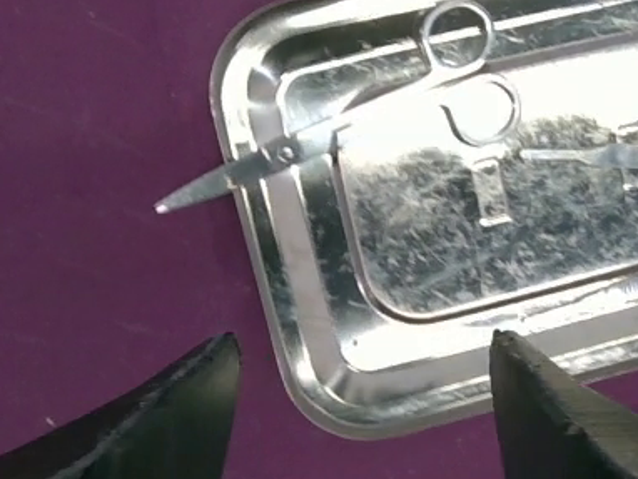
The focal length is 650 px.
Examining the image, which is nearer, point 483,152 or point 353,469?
point 483,152

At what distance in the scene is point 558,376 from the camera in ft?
0.355

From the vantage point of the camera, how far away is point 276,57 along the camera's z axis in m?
0.239

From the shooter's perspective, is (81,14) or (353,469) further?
(353,469)

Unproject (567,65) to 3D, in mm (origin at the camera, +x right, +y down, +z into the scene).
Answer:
(94, -66, 238)

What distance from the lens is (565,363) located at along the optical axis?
25.2 centimetres

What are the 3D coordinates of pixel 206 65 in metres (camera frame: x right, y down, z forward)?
(-0.040, -0.063, 0.241)

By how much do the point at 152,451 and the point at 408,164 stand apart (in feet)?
0.549

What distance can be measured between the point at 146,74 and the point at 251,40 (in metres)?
0.040

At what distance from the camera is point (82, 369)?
258 mm

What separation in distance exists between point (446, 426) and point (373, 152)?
11.4 cm

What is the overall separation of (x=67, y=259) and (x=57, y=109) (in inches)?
2.15

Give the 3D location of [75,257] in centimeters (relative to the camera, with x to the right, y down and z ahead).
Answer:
(-8.9, 0.7, 25.2)

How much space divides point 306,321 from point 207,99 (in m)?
0.090

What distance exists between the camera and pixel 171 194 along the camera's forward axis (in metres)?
0.248

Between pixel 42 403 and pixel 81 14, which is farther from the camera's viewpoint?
pixel 42 403

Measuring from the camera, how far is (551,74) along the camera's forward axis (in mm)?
238

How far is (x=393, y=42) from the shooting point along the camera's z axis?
23.7 cm

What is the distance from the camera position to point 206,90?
0.242 m

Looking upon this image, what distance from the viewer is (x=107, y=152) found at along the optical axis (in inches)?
9.70

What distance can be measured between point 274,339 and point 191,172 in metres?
0.070
